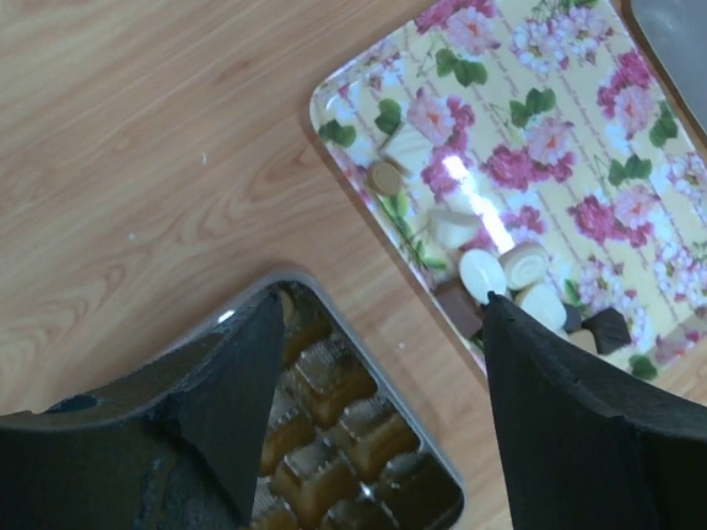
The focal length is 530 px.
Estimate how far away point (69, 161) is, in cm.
31.4
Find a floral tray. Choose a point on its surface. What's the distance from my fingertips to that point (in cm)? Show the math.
Where the fingertips would meet: at (382, 302), depth ≈ 14.9 cm
Floral tray: at (509, 72), depth ≈ 35.5 cm
Ahead = object depth − fingertip depth = 35.5 − 14.9 = 20.6 cm
Right of the fingertips ≈ 8.3 cm
Down from the fingertips ≈ -12.9 cm
Straight-line distance = √(ahead² + right² + down²) = √(20.6² + 8.3² + (-12.9)²) = 25.7 cm
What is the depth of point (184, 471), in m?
0.072
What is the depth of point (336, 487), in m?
0.323
